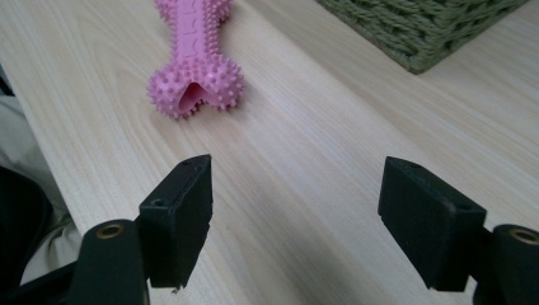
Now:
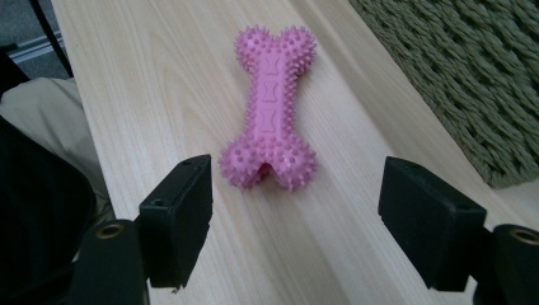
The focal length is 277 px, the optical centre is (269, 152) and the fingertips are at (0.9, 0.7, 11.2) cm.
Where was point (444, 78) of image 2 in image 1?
out of view
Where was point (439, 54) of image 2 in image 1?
out of view
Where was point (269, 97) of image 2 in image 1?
[188, 29]
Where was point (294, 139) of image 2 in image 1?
[216, 57]
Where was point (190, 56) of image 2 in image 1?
[118, 28]
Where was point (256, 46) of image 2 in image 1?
out of view
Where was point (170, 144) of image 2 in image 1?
[107, 105]
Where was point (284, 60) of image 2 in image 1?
[200, 1]
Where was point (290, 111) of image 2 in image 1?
[211, 38]
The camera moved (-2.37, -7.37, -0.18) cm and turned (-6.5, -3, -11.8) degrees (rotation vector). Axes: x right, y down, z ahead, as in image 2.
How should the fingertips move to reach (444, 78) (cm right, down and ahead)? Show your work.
In image 1: out of view, so can't triangulate
Estimated depth ~ 17.7 cm
Right of the camera = (x - centre x) * depth / focal length = (444 - 269) * 17.7 / 277 = 11.2 cm
Down from the camera = (y - centre y) * depth / focal length = (78 - 152) * 17.7 / 277 = -4.7 cm
Offset = (right, down, depth) - fingertips = (11.2, -4.7, 17.7) - (0.9, 0.7, 11.2) = (10.3, -5.4, 6.5) cm
Between the fingers? no
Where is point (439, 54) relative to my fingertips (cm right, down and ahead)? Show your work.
In image 1: out of view, so can't triangulate
Estimated depth ~ 17.4 cm
Right of the camera = (x - centre x) * depth / focal length = (439 - 269) * 17.4 / 277 = 10.7 cm
Down from the camera = (y - centre y) * depth / focal length = (54 - 152) * 17.4 / 277 = -6.2 cm
Offset = (right, down, depth) - fingertips = (10.7, -6.2, 17.4) - (0.9, 0.7, 11.2) = (9.8, -6.9, 6.2) cm
Between the fingers? no
